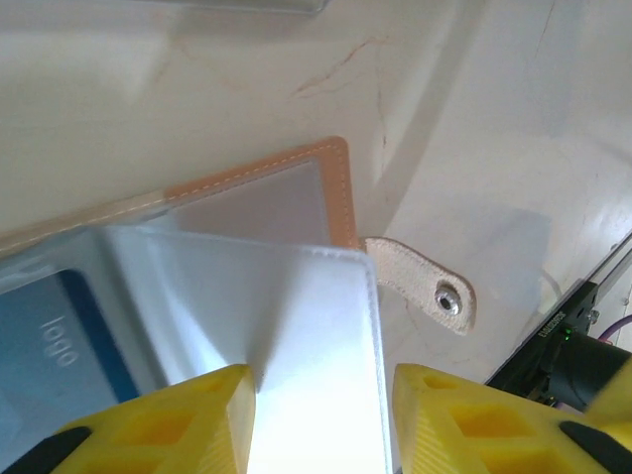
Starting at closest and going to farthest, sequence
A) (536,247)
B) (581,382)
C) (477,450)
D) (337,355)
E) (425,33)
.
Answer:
(477,450), (337,355), (425,33), (536,247), (581,382)

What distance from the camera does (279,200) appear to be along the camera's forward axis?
12.4 centimetres

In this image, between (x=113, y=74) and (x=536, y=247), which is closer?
(x=113, y=74)

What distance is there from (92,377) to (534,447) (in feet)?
0.288

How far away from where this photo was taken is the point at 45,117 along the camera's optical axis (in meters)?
0.081

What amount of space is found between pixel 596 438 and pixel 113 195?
0.105 metres

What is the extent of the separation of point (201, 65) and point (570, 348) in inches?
13.91

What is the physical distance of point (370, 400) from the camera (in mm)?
81

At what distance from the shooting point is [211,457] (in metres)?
0.062

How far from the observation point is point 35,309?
77 millimetres

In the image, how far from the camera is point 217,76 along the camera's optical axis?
10.1 centimetres

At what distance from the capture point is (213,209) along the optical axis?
11.0cm

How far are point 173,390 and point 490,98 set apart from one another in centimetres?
18.4

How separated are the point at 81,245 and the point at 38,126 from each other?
2.6 centimetres

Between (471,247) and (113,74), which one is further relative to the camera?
(471,247)

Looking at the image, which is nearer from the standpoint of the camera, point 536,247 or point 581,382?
point 536,247

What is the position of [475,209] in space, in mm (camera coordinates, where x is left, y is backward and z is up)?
(-84, -207, 15)

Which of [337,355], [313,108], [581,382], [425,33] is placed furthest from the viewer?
[581,382]

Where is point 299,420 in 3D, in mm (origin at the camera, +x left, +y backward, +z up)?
(4, -92, -43)

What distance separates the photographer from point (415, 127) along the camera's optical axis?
15.8 cm

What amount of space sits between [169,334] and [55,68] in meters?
0.064

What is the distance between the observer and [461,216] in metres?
0.199

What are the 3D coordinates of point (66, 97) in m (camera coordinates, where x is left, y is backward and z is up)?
(0.052, -0.082, 0.029)
